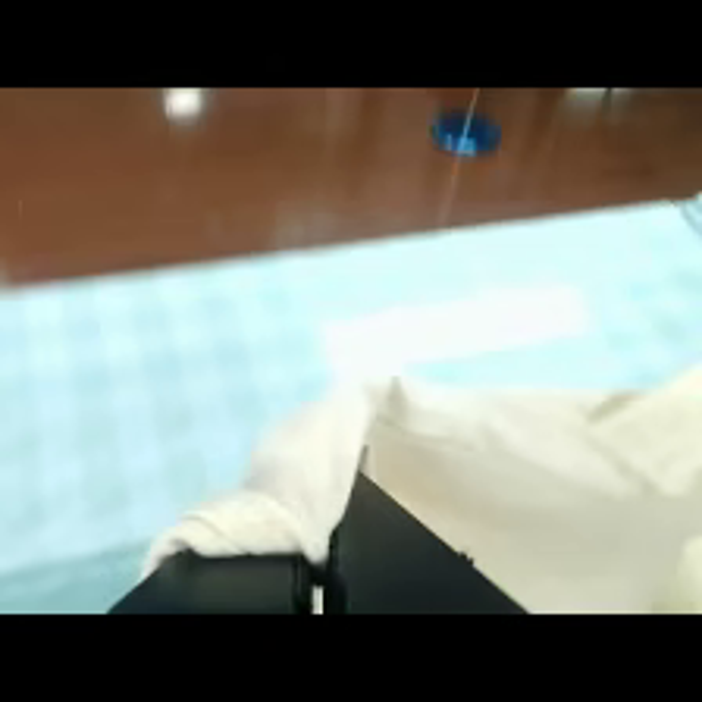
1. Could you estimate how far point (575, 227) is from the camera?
It's about 1052 mm away.
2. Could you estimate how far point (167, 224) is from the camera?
It's about 976 mm away.
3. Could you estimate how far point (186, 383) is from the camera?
It's about 809 mm away.
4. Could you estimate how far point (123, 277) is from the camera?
It's about 905 mm away.
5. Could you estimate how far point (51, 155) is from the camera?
It's about 1047 mm away.
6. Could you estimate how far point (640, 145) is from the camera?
It's about 1198 mm away.
